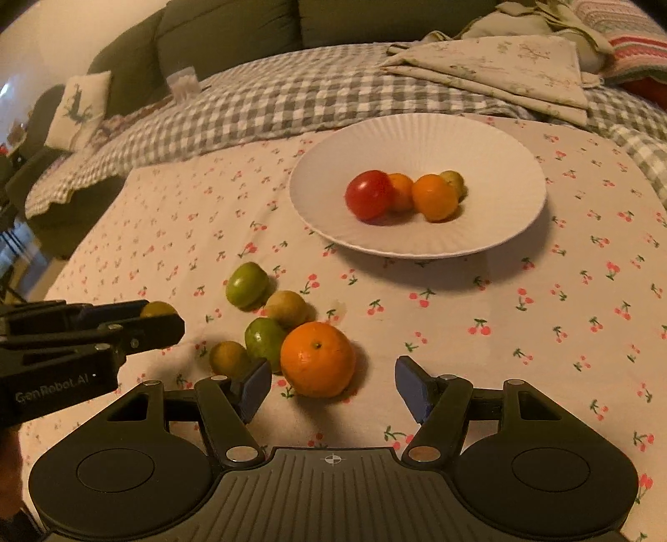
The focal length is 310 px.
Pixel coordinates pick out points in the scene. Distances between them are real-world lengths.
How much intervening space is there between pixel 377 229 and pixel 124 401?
0.630 ft

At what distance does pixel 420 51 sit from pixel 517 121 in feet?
0.794

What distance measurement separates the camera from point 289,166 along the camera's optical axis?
341 millimetres

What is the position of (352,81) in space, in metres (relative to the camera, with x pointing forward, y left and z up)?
(0.379, -0.026, 0.301)

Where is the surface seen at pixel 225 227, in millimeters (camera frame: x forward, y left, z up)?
(300, 111, 62)

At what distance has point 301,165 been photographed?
0.266m

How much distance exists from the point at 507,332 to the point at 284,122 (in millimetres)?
387

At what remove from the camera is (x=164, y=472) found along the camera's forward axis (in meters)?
0.046

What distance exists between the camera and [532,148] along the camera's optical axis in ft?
0.869

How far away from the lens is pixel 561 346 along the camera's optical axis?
152 millimetres

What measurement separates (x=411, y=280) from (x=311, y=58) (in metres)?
0.662

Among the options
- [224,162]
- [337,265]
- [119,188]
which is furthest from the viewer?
[119,188]

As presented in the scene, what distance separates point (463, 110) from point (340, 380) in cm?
34.8

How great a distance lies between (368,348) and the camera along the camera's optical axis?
0.187m

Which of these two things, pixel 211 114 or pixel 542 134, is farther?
pixel 211 114

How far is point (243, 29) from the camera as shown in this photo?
691 mm

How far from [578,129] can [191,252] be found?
48.3 cm

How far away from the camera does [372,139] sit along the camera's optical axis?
0.958 feet

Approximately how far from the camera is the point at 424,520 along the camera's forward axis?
39 millimetres

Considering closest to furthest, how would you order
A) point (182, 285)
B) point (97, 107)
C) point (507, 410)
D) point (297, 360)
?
point (507, 410) < point (297, 360) < point (182, 285) < point (97, 107)

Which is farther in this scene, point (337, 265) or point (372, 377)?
point (337, 265)

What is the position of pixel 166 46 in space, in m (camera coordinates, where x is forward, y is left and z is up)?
(0.772, 0.627, 0.906)

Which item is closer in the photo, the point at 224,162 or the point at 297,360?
the point at 297,360
